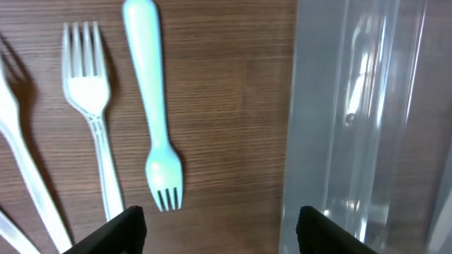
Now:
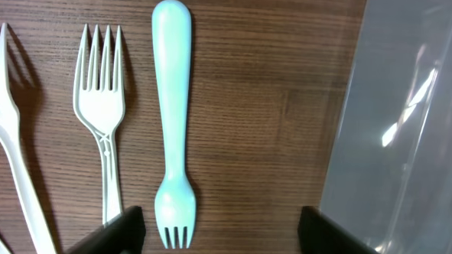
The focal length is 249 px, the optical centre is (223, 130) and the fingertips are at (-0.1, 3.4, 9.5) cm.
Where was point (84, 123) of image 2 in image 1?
[76, 107]
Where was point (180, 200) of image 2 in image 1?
[167, 166]
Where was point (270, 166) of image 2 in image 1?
[240, 128]
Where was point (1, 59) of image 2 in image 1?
out of view
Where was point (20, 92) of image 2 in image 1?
[14, 88]
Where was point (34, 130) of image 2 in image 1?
[30, 120]
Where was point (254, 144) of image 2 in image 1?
[224, 110]
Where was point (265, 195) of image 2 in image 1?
[240, 153]
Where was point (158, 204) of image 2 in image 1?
[149, 172]
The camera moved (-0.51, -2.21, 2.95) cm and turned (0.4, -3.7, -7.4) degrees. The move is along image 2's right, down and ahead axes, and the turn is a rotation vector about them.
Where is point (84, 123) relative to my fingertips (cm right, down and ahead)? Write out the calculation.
Same point in image 1: (76, 107)
Lens distortion: small
Corrected for the turn = (76, 107) rotated by (-0.4, 3.7, 7.4) degrees = (101, 92)
Disparity in y = 92 - 123 = -31 px
Pixels from centre = 92 - 130 = -38 px
Depth = (focal length · move down - pixels from centre · move ahead) / disparity = (249 · (-2.21) - (-38) · 2.95) / (-31) = (-550.29 - (-112.1)) / (-31) = -438.19 / (-31) = 14.1 cm
Right of the camera = (x - centre x) · depth / focal length = (84 - 223) · 14.1 / 249 = -7.9 cm
Down from the camera = (y - centre y) · depth / focal length = (123 - 130) · 14.1 / 249 = -0.4 cm
Offset = (right, down, depth) - fingertips = (-7.9, -0.4, 14.1) - (-0.1, 3.4, 9.5) = (-7.8, -3.8, 4.6) cm
Between the fingers? no
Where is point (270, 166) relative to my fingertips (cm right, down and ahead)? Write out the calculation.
Same point in image 1: (240, 128)
Lens distortion: small
Corrected for the turn = (240, 128) rotated by (-0.4, 3.7, 7.4) degrees = (256, 133)
Disparity in y = 133 - 166 = -33 px
Pixels from centre = 133 - 130 = 3 px
Depth = (focal length · move down - pixels from centre · move ahead) / disparity = (249 · (-2.21) - 3 · 2.95) / (-33) = (-550.29 - 8.85) / (-33) = -559.14 / (-33) = 16.9 cm
Right of the camera = (x - centre x) · depth / focal length = (270 - 223) · 16.9 / 249 = 3.2 cm
Down from the camera = (y - centre y) · depth / focal length = (166 - 130) · 16.9 / 249 = 2.4 cm
Offset = (right, down, depth) - fingertips = (3.2, 2.4, 16.9) - (-0.1, 3.4, 9.5) = (3.3, -1.0, 7.4) cm
Between the fingers? no
